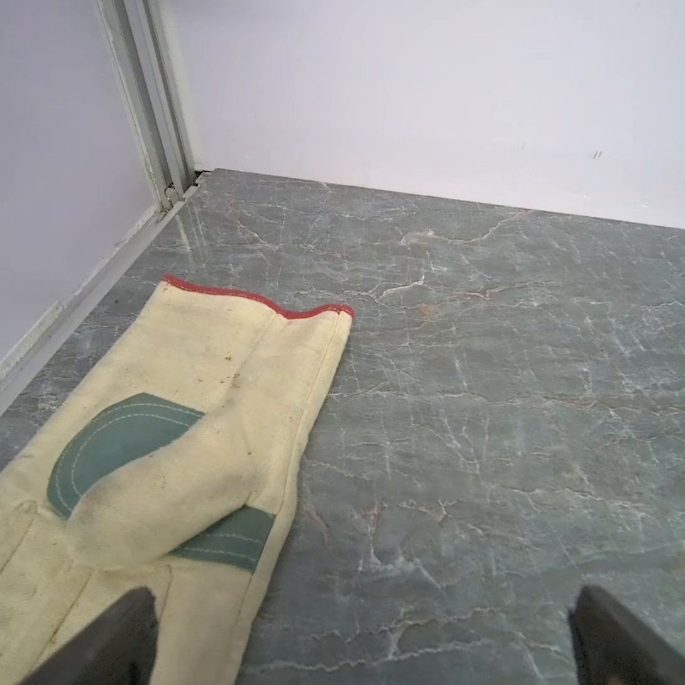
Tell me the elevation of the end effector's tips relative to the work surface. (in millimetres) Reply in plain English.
To bring its tips level with the work surface, the hand must descend 85 mm.
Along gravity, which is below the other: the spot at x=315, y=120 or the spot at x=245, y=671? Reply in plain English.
The one that's lower is the spot at x=245, y=671.
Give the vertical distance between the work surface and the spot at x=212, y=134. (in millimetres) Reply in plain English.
Measured up from the work surface, the spot at x=212, y=134 is at 22 mm.
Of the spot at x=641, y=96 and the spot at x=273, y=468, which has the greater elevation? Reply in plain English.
Of the spot at x=641, y=96 and the spot at x=273, y=468, the spot at x=641, y=96 is higher.
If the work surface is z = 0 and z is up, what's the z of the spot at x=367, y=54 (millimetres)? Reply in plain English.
Measured up from the work surface, the spot at x=367, y=54 is at 93 mm.
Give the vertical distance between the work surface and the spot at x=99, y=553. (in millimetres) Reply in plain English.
The spot at x=99, y=553 is 25 mm above the work surface.
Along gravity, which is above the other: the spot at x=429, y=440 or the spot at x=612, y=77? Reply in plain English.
Of the spot at x=429, y=440 and the spot at x=612, y=77, the spot at x=612, y=77 is higher.
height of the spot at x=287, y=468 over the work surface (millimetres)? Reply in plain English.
Measured up from the work surface, the spot at x=287, y=468 is at 16 mm.
